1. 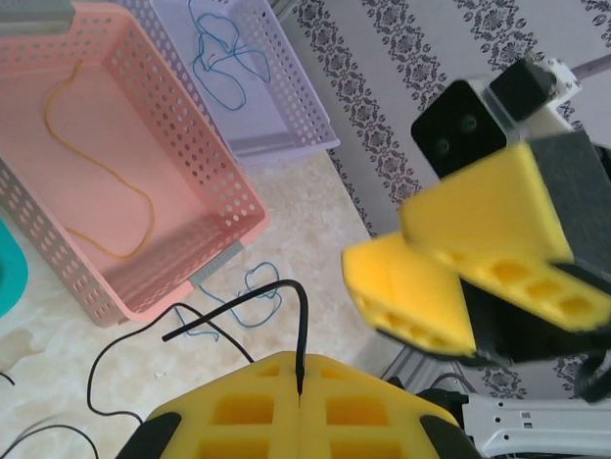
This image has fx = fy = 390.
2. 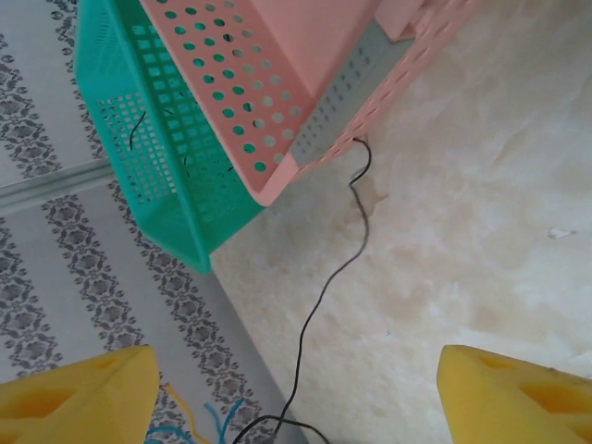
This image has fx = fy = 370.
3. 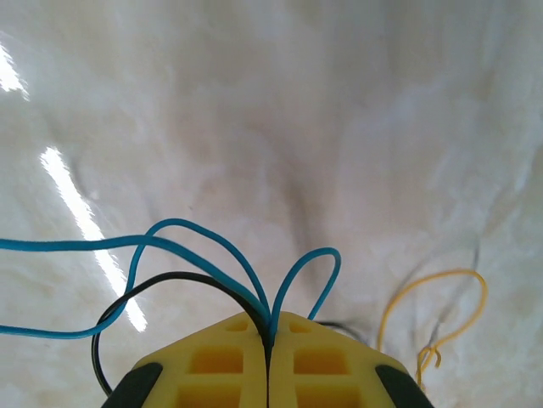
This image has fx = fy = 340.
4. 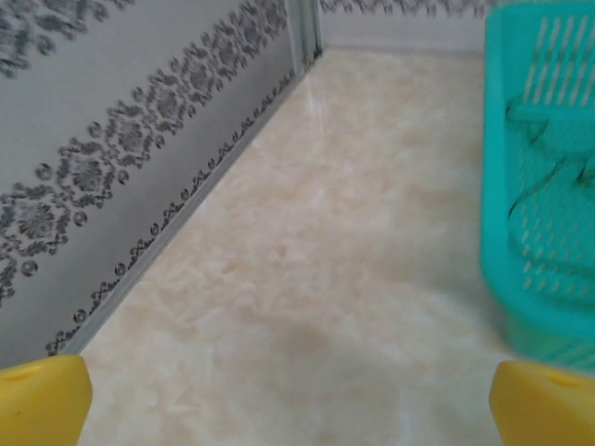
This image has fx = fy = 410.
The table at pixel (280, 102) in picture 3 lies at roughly 0.116m from the camera.
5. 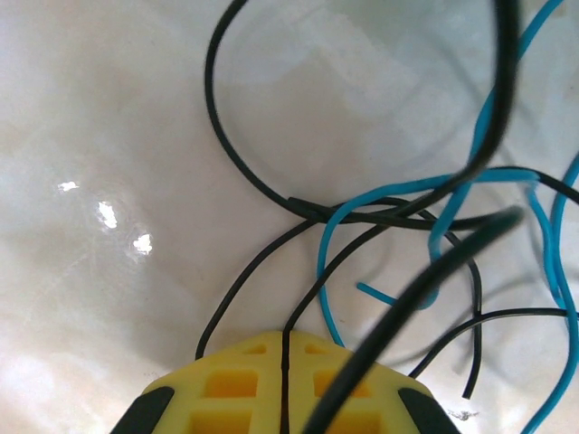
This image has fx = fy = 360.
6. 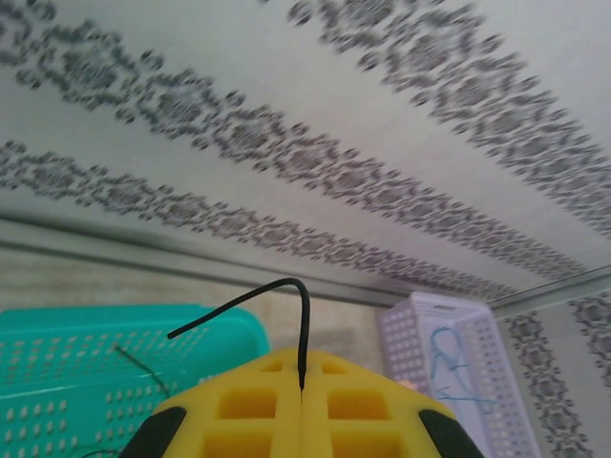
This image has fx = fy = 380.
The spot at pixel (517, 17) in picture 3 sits 0.121m from the camera.
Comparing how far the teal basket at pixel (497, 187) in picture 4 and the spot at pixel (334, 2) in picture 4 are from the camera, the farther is the spot at pixel (334, 2) in picture 4.
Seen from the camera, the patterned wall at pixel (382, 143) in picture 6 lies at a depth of 0.333m.
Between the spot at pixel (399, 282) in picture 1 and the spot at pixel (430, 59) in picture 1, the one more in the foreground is the spot at pixel (399, 282) in picture 1.
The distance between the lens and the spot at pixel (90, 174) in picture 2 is 0.790m.
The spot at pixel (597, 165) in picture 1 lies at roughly 0.115m from the camera.
